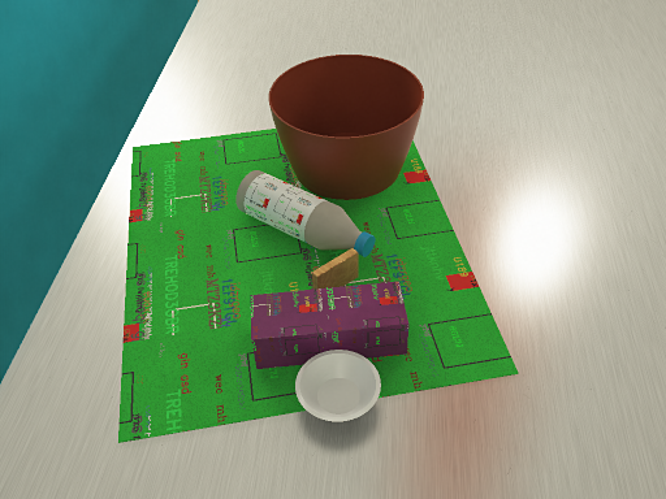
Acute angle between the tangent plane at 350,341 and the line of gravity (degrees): 0
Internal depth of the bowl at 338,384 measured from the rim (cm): 2
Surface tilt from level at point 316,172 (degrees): 76
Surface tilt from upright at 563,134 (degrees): 90
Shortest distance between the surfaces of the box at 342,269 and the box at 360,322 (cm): 3
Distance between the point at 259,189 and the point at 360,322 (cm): 27
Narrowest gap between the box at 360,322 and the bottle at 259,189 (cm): 8
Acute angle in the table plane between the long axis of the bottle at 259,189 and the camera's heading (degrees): 52
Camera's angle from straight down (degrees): 46
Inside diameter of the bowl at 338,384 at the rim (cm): 8
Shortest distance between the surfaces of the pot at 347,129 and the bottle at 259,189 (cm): 3
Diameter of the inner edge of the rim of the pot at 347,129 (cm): 21
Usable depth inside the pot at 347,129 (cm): 12
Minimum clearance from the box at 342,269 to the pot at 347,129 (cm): 13
